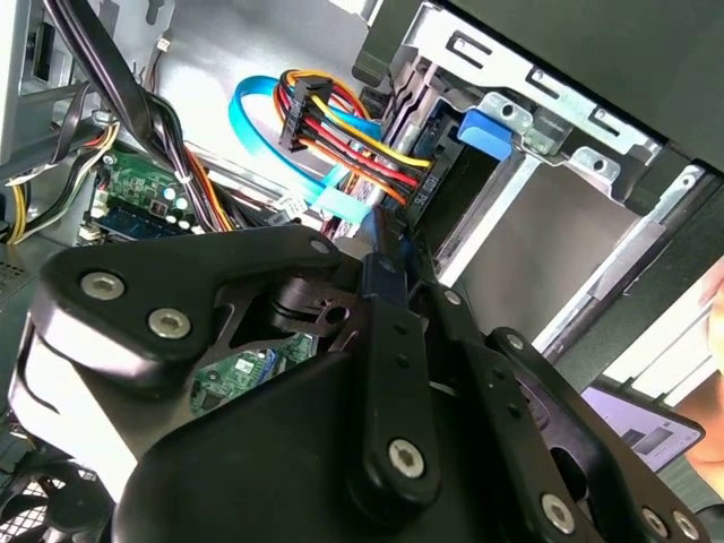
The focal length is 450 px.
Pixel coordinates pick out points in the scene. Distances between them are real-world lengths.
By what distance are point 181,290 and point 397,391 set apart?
0.134 ft

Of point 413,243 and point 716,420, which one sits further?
point 716,420

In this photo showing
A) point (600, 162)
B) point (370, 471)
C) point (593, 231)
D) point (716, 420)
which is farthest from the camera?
point (716, 420)

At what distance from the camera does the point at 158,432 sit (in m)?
0.066

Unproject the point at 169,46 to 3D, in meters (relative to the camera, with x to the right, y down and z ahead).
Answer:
(-0.117, -0.135, 0.270)

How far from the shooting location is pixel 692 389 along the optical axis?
1.335ft

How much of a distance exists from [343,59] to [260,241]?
0.210m

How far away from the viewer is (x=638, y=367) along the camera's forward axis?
38.6 centimetres

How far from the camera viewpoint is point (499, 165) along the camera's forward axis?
15.1cm

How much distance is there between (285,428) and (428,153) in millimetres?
109

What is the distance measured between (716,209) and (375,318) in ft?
0.378

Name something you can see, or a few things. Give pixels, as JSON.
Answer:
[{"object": "flat blue cable", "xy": [239, 115]}]

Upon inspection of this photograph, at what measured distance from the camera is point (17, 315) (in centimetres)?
29.4

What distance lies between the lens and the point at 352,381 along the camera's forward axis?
0.083 metres

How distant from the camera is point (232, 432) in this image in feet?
0.214

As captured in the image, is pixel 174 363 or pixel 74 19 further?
pixel 74 19

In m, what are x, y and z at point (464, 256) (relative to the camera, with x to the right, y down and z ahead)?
(0.038, -0.005, 0.164)

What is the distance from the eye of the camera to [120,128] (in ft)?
0.925
